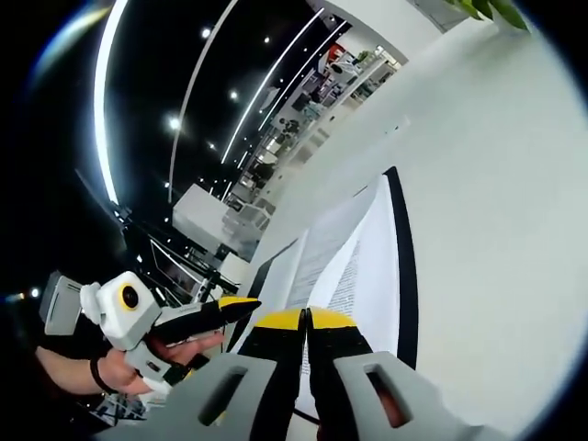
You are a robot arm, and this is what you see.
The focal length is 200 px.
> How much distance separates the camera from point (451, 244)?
~12cm
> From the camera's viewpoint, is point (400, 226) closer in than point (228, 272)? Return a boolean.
true
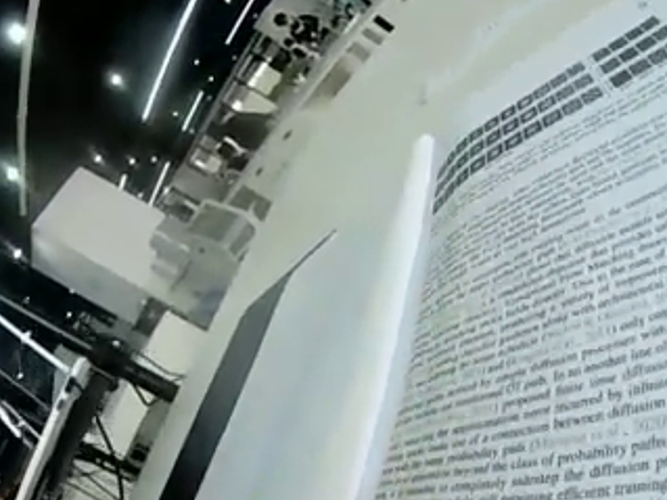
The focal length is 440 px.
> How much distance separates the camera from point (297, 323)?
~31cm
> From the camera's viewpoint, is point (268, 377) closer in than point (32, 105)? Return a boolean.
true
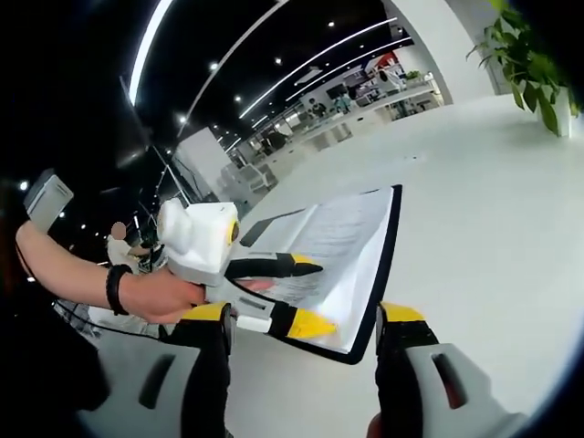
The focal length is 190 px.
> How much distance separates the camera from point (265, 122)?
~491cm
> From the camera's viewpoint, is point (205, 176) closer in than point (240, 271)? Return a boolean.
false
